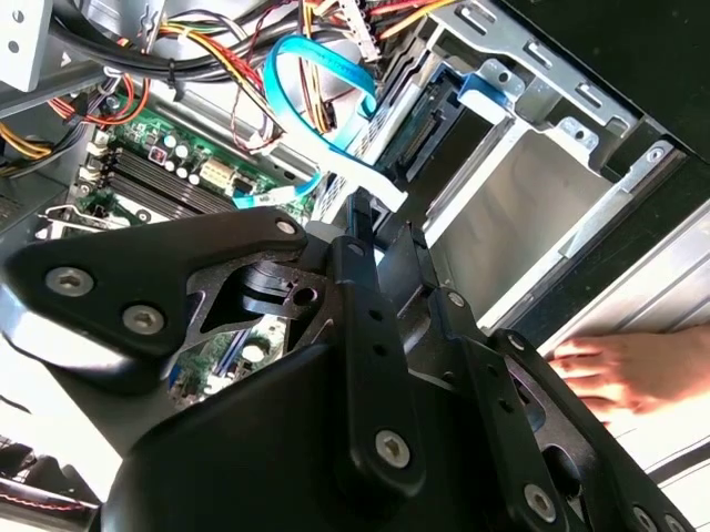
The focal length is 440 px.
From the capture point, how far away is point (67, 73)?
0.766 ft

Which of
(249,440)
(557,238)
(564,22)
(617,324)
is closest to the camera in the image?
(249,440)

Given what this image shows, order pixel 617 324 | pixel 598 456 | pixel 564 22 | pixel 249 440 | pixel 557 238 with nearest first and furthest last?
pixel 249 440, pixel 598 456, pixel 564 22, pixel 557 238, pixel 617 324

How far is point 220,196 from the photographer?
1.055ft

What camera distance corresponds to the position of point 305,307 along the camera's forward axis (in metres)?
0.115

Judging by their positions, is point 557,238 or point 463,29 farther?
point 557,238

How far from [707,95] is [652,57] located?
0.076 feet

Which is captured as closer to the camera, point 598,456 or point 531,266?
point 598,456

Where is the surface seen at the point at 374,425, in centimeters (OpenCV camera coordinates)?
(0.3, 2.5, 6.7)

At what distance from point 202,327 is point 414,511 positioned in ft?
0.196

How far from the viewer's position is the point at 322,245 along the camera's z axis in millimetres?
123

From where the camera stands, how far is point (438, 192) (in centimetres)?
17.5

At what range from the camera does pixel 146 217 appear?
1.108ft

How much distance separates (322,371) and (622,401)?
384 millimetres

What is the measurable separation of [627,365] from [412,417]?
383 millimetres

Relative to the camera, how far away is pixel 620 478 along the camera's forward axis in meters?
0.086

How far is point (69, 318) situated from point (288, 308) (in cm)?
5.6

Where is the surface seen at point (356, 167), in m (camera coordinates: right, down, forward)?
(0.001, -0.034, 0.157)

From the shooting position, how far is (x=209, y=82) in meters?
0.255

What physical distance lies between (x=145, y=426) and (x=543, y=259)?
0.508ft

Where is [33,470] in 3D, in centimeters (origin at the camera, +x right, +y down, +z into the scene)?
(-22.3, 14.4, 30.3)

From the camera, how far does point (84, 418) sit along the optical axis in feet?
0.204

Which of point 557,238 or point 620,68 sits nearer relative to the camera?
point 620,68
